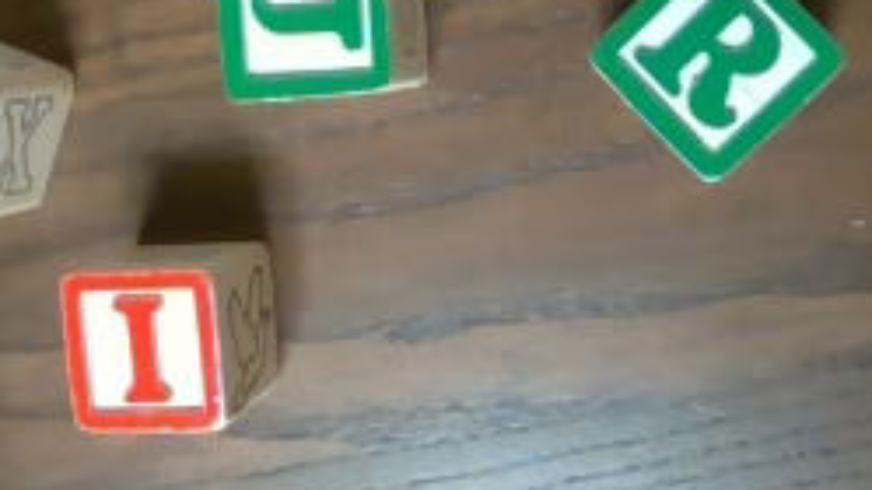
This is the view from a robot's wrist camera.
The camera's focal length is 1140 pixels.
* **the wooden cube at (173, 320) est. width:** 4 cm.
